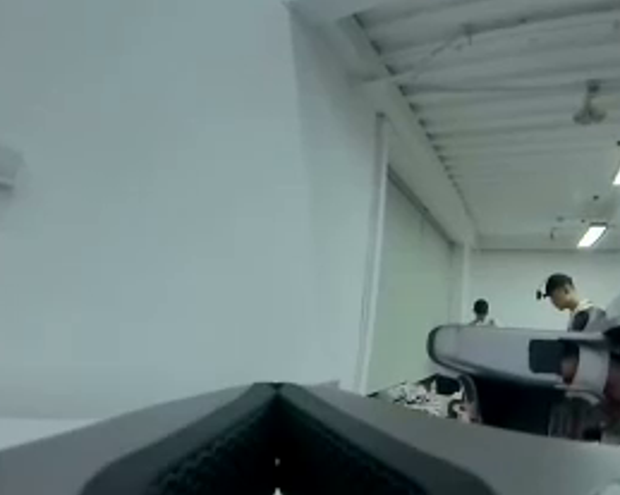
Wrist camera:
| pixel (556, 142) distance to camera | 2.82 metres. |
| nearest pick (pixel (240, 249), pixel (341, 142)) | Pixel (240, 249). |
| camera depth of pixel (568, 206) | 4.04 metres. |
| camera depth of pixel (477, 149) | 3.21 metres. |
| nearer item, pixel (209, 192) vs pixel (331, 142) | Pixel (209, 192). |
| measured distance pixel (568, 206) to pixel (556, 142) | 1.66 metres. |
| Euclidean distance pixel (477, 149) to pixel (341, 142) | 1.93 metres. |
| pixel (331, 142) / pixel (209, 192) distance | 0.92 metres. |
